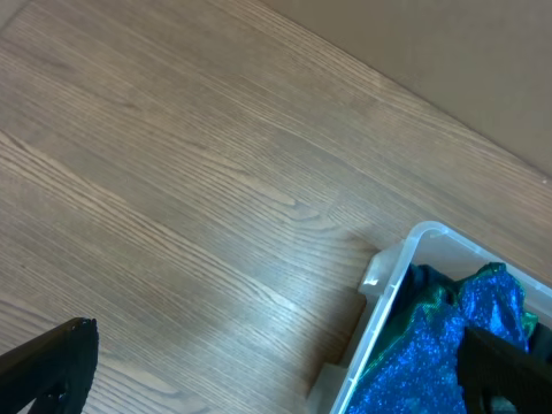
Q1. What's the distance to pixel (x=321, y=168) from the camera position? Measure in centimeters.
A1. 54.5

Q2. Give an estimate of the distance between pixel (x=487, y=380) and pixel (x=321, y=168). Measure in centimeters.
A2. 47.3

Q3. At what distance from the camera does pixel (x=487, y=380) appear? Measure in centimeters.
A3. 8.2

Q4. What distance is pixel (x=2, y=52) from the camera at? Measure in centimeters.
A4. 50.7

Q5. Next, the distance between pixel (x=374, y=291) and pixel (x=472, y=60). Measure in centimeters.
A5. 33.4

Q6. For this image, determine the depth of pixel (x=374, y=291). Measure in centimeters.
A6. 49.5

